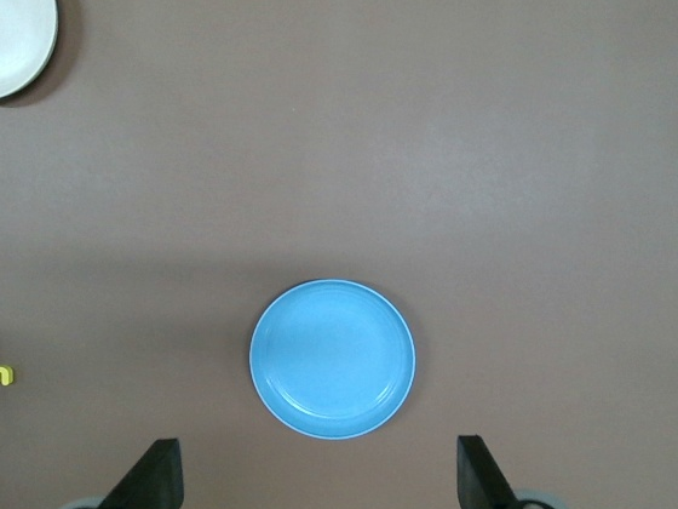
[request] What's the camera's distance to the blue plate at pixel column 333, row 360?
A) 577 millimeters B) 329 millimeters C) 188 millimeters
[reply] A
[request] Is the blue plate at pixel column 333, row 360 on the gripper's line, within 50 millimeters?
A) Yes B) No
[reply] B
